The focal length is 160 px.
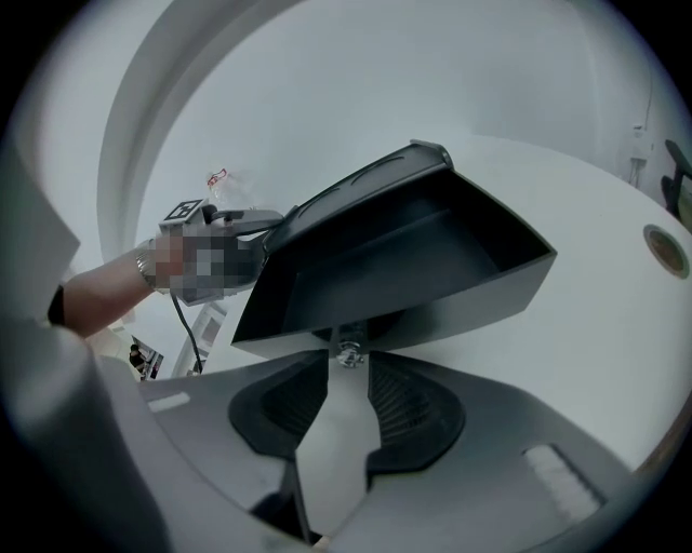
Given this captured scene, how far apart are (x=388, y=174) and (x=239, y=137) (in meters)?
0.45

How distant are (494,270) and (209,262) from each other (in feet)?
0.97

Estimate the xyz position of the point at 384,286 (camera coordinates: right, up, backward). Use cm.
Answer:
(3.4, -1.3, -15.1)

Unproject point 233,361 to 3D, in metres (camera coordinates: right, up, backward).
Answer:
(-0.194, -0.148, -0.222)

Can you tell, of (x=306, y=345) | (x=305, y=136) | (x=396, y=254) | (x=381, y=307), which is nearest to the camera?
(x=306, y=345)

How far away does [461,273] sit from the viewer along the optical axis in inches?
4.78

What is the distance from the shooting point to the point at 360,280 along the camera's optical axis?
166mm

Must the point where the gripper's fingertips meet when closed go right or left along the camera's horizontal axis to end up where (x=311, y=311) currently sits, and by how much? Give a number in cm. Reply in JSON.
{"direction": "left", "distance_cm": 3.3}

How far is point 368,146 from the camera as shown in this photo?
356 mm

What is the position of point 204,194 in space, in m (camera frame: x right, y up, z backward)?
(-0.464, 0.254, -0.397)

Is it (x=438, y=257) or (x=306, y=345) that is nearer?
(x=306, y=345)

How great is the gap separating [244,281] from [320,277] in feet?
0.36

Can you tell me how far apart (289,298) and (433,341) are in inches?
7.07

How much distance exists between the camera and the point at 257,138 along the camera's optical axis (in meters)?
0.32

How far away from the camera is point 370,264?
0.17 meters

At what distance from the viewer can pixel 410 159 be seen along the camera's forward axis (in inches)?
6.23

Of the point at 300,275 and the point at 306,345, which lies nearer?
the point at 306,345

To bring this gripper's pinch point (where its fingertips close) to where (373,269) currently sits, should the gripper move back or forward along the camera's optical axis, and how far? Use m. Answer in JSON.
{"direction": "forward", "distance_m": 0.059}

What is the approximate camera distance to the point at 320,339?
0.11m

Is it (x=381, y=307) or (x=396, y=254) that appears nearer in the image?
(x=381, y=307)

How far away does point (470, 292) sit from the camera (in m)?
0.08

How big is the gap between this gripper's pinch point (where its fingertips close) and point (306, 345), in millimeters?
25

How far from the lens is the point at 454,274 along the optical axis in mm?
124

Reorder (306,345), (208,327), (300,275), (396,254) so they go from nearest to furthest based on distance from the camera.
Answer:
(306,345) → (396,254) → (300,275) → (208,327)

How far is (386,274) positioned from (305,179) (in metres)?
0.40

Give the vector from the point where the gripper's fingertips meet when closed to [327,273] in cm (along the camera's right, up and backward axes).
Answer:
(-2.0, 5.2, -10.0)
